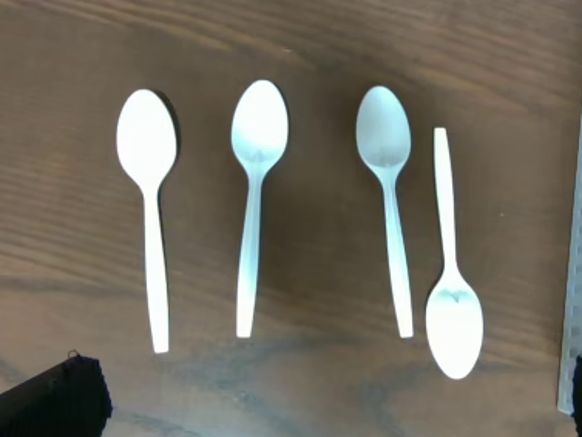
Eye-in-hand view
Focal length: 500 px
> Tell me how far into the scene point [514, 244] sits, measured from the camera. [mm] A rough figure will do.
329 mm
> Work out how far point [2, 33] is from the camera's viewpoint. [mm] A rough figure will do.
363 mm
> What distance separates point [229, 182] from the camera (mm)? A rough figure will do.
337 mm
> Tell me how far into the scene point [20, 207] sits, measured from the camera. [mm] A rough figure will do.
332 mm
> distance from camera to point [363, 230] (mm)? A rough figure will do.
330 mm
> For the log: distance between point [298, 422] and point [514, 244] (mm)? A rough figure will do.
182 mm
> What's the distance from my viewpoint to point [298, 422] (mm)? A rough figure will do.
302 mm
